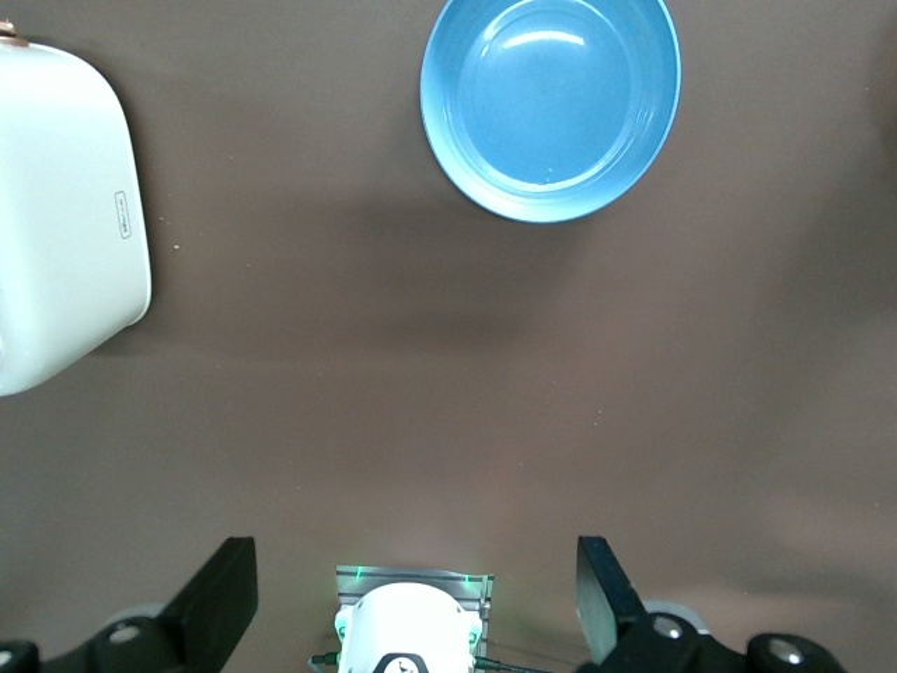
Query: If the robot grabbed at the view's centre and missed the white toaster, on which side of the white toaster did that attempt land, left or right? Format: JSON
Result: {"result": "right"}
Query: Which side of the image centre is crowded by the white toaster, right or left? Format: JSON
Result: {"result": "left"}
